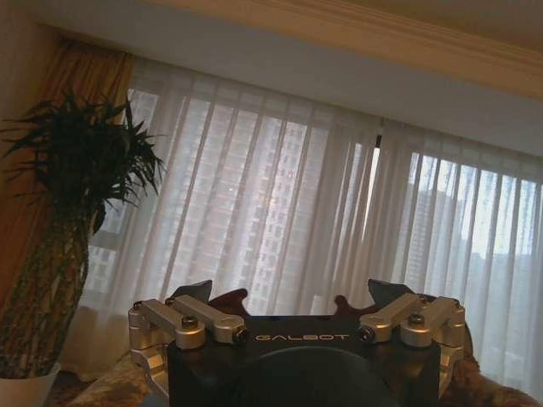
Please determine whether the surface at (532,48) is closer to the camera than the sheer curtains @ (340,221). Yes.
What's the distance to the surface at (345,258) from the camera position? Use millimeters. Approximately 2547 millimeters.
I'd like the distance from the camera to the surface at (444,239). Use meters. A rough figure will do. It's roughly 2.65 meters from the lens.
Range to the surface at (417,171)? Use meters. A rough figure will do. The surface at (417,171) sits about 2.72 meters away.
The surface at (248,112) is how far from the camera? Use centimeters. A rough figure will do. 264 centimeters.
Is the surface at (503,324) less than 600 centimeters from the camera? Yes.
